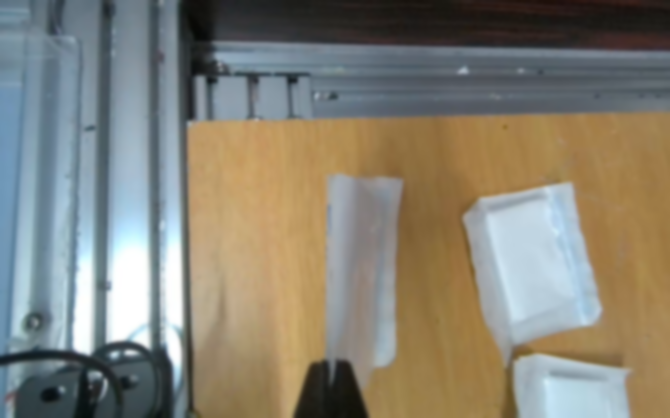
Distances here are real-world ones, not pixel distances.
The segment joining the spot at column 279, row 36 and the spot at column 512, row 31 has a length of 22cm.
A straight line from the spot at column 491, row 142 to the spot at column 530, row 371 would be 16cm long.
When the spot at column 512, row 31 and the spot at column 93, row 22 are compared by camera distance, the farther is the spot at column 512, row 31.
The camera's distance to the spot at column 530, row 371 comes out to 23cm.
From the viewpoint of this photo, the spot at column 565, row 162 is 27cm away.
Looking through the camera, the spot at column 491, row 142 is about 26cm away.
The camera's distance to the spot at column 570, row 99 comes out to 31cm.
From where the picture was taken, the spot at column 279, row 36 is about 27cm away.
